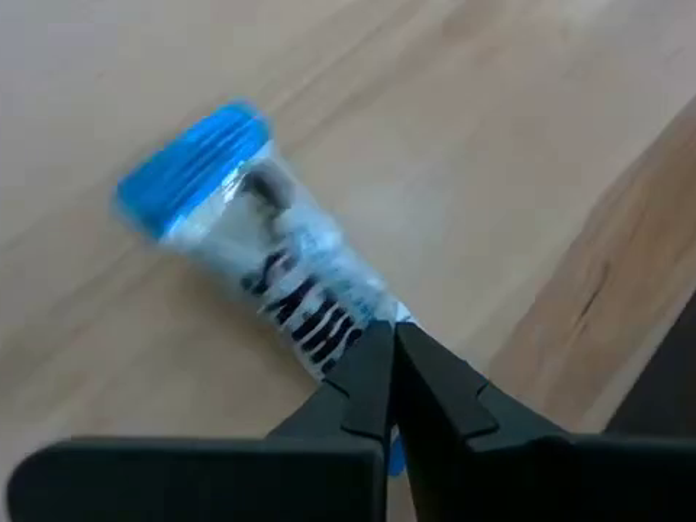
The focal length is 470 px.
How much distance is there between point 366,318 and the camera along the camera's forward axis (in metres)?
0.104

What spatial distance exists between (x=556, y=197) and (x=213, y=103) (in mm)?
95

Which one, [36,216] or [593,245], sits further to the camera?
[593,245]

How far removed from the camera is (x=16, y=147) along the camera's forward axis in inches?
3.73

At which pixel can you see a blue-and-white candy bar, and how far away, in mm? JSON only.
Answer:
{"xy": [254, 248], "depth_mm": 97}

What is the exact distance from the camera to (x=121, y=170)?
0.329 ft

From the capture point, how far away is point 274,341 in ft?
0.357

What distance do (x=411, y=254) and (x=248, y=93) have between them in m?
0.055

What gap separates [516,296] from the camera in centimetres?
12.8

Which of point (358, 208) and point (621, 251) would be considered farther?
point (621, 251)

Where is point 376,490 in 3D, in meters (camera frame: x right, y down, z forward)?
(0.002, 0.018, 0.036)

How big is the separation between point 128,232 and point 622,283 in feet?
0.446

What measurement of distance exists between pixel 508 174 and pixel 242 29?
0.254 feet

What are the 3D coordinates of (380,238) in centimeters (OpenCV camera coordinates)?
(0.8, -0.6, 11.7)

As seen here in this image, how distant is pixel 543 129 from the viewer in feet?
0.437

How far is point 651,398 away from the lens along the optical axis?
13.4 cm

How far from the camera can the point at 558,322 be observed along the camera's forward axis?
132 mm
